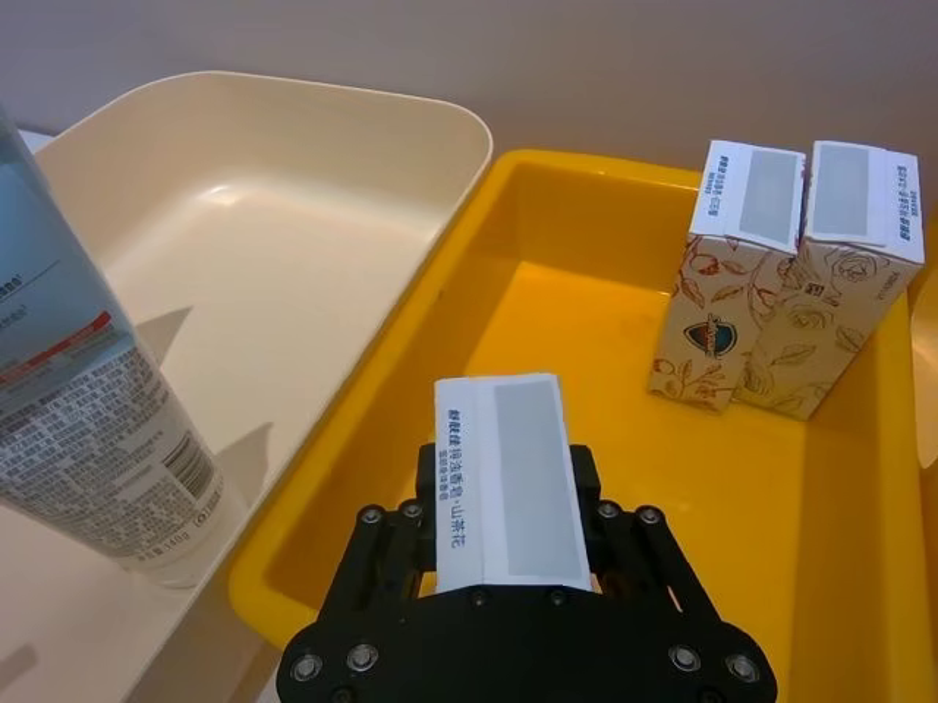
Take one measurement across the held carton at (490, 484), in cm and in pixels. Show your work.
True size ≈ 3.4 cm
Opposite edges: (436, 486), (573, 481)
Apparent size = √((573 − 436)² + (486 − 481)²) = 137 px
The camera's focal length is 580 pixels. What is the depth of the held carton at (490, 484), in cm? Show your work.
Depth = focal length × true size ÷ apparent size = 580 × 3.4 ÷ 137 = 14.4 cm
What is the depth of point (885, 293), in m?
0.191
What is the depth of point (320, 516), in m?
0.184
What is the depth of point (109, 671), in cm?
22.1
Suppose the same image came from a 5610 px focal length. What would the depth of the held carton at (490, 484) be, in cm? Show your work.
Depth = focal length × true size ÷ apparent size = 5610 × 3.4 ÷ 137 = 139.2 cm
